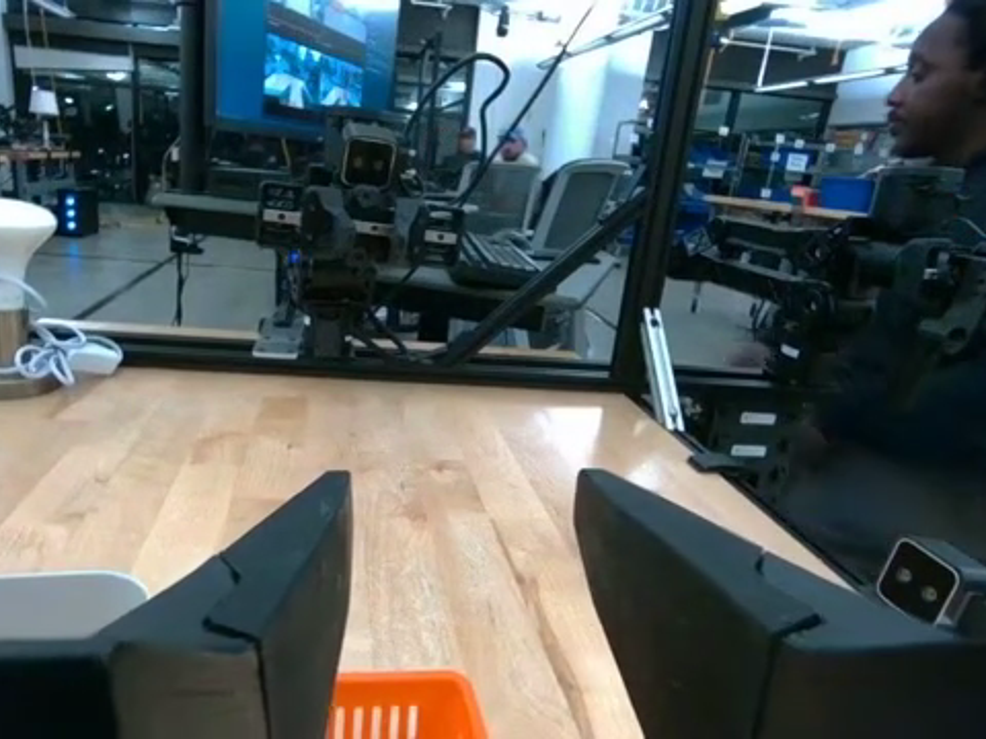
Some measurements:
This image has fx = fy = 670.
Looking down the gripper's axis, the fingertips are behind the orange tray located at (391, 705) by eleven centimetres.
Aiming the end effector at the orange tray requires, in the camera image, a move down.
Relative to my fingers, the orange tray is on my left.
